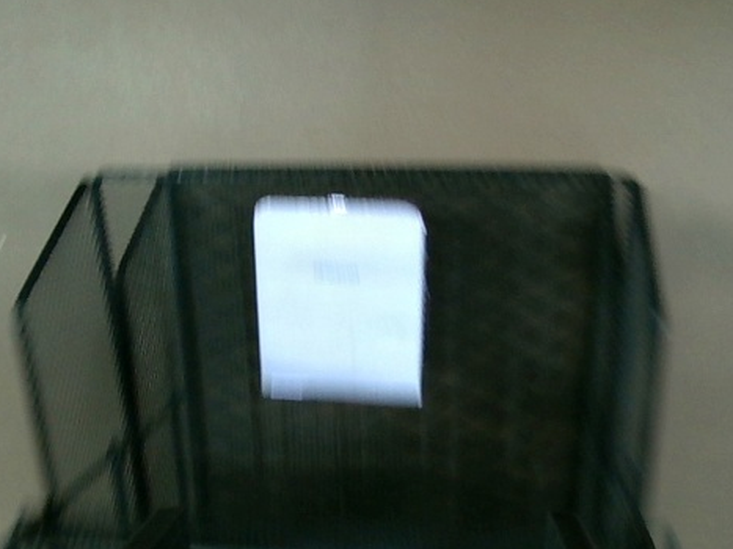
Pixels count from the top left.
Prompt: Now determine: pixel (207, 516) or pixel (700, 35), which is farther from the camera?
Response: Between pixel (207, 516) and pixel (700, 35), the one lying at greater depth is pixel (207, 516).

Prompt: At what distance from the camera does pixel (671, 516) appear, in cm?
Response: The camera sees pixel (671, 516) at a depth of 35.2 cm.

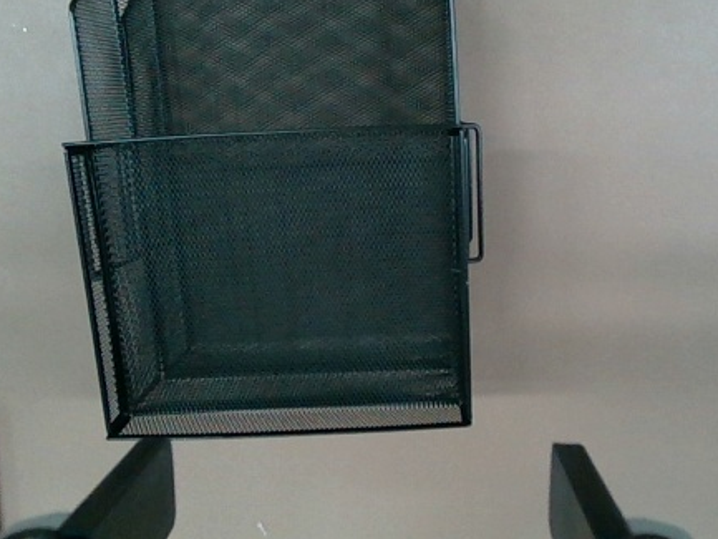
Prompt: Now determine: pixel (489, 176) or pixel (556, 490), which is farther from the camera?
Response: Between pixel (489, 176) and pixel (556, 490), the one lying at greater depth is pixel (489, 176).

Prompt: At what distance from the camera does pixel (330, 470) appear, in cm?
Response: The camera sees pixel (330, 470) at a depth of 61.6 cm.

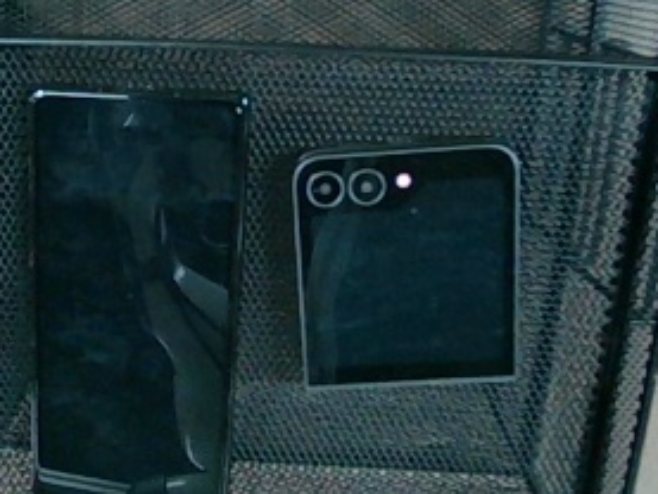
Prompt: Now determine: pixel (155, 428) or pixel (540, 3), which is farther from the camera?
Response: Between pixel (155, 428) and pixel (540, 3), the one lying at greater depth is pixel (540, 3).

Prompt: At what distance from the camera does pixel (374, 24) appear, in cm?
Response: The camera sees pixel (374, 24) at a depth of 41.9 cm.

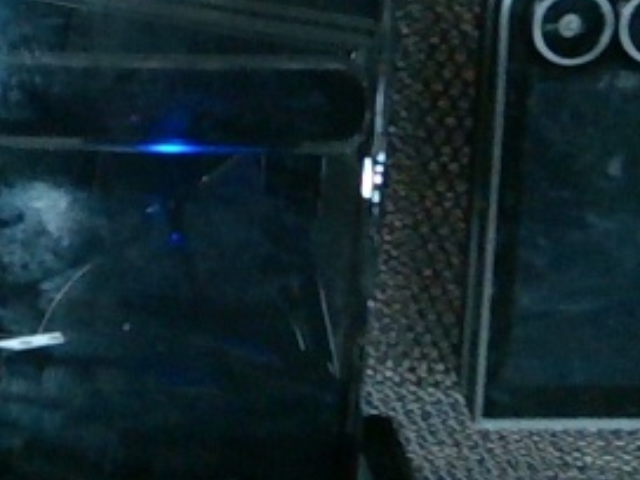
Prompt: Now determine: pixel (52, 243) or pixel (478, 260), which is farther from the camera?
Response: Between pixel (52, 243) and pixel (478, 260), the one lying at greater depth is pixel (478, 260).

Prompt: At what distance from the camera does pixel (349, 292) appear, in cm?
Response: The camera sees pixel (349, 292) at a depth of 14.2 cm.

